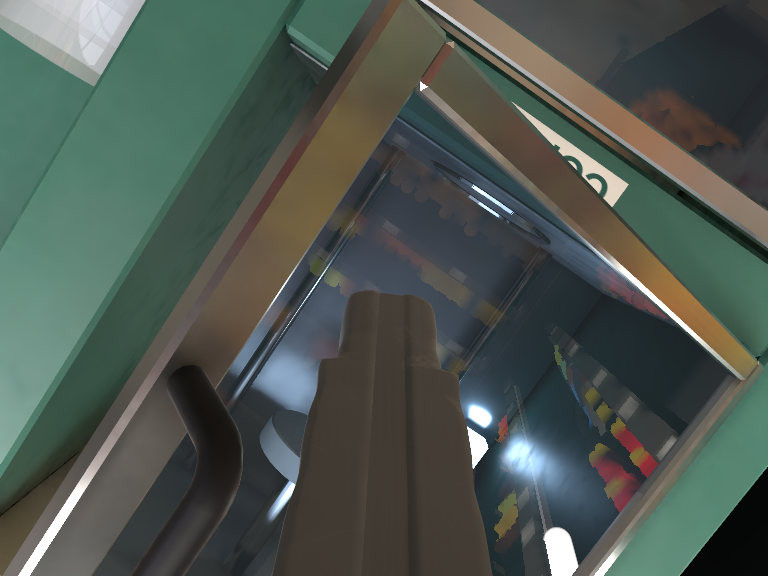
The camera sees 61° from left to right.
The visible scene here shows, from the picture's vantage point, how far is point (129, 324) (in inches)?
21.74

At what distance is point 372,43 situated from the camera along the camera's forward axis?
0.580 feet

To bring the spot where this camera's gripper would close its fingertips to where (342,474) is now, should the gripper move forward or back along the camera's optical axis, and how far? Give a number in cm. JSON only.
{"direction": "back", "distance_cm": 7.1}

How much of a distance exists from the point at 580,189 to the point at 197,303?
14.9cm

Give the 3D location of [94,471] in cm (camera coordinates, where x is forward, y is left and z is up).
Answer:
(19.5, 8.6, -5.4)

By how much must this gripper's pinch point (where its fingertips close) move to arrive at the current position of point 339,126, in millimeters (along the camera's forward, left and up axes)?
(15, 13, 54)

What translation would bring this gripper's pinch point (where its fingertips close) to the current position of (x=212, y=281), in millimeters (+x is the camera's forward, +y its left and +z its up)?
(18, 50, 11)

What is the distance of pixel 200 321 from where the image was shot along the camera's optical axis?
0.189m

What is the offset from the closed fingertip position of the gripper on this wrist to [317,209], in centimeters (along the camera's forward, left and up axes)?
(2.4, 2.0, 3.2)

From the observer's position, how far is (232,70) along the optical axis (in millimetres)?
437

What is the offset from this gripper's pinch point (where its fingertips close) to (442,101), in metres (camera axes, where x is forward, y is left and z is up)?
(0.030, -0.017, 0.065)

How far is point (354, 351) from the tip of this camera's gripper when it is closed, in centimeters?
3.6

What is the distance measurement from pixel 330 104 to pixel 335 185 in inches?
0.93

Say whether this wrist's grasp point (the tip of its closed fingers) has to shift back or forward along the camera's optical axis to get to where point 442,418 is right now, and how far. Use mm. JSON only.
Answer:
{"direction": "back", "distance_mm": 54}

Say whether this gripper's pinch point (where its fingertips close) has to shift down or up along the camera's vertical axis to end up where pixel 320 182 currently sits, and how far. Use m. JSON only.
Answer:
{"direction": "up", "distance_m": 0.039}

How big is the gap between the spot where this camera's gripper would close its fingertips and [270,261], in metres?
0.045

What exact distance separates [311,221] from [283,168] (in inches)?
0.74

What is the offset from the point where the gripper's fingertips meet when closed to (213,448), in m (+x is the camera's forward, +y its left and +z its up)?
(0.001, 0.045, -0.032)

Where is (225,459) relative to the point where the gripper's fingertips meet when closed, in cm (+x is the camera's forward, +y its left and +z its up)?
(0.0, 4.1, -3.5)

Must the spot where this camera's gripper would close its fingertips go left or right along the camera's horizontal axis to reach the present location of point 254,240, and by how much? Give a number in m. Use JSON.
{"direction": "left", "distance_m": 0.037}
